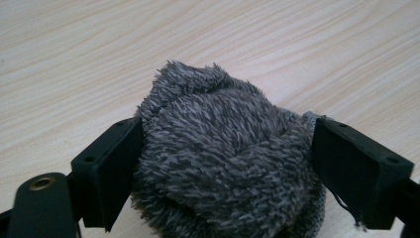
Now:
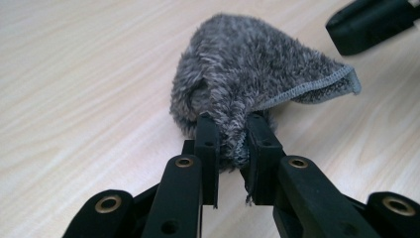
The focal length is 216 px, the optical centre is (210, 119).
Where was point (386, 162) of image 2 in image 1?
out of view
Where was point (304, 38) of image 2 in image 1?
out of view
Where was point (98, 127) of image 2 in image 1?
[305, 78]
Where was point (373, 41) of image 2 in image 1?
moved
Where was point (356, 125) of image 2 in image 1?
out of view
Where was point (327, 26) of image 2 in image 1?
moved
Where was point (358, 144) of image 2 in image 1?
out of view
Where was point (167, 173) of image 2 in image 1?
on the gripper
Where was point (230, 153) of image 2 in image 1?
moved
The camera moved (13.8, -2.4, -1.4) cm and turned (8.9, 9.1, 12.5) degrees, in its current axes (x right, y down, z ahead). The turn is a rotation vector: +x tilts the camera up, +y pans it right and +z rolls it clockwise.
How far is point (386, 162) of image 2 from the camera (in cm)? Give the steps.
In image 1: out of view, so can't triangulate
Depth by eye ≈ 15.6 cm
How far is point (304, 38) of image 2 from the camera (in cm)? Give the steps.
In image 1: out of view, so can't triangulate
Depth by eye ≈ 24.2 cm
